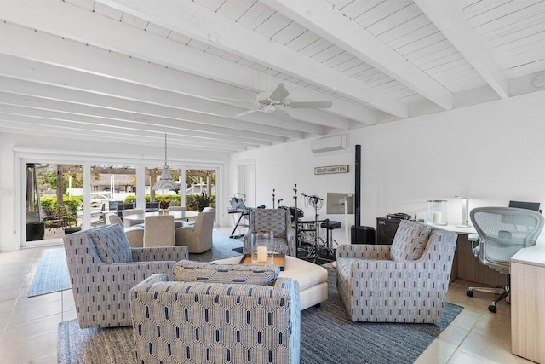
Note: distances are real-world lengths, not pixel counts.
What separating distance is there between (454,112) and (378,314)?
9.74ft

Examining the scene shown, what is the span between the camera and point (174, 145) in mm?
6992

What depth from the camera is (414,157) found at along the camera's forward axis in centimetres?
417

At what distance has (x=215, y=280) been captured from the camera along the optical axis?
1.42 m

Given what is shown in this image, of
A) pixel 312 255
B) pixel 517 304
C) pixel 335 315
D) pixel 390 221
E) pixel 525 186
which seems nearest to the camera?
pixel 517 304

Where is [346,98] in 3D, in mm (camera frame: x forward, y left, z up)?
(3941, -1084, 1228)

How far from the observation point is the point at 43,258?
15.8 feet

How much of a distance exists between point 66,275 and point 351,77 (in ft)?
15.5

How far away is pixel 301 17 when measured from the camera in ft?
5.74

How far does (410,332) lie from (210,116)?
390 cm

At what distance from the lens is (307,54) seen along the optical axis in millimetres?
2605

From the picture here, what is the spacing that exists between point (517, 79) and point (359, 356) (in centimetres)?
360

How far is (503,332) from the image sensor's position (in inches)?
93.0

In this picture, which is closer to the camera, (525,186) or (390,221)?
(525,186)

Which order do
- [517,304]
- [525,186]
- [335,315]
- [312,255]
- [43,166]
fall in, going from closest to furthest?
[517,304]
[335,315]
[525,186]
[312,255]
[43,166]

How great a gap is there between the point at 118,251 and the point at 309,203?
13.0 feet

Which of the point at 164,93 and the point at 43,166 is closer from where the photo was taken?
the point at 164,93

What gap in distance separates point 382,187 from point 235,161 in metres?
4.85

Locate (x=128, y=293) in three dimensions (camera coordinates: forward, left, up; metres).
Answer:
(2.41, 1.30, -1.00)

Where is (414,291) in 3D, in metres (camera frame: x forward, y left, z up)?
(2.42, -1.28, -0.99)

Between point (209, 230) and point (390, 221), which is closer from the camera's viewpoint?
point (390, 221)

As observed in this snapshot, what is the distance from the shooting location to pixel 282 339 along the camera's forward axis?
1223mm

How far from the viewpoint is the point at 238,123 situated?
481cm
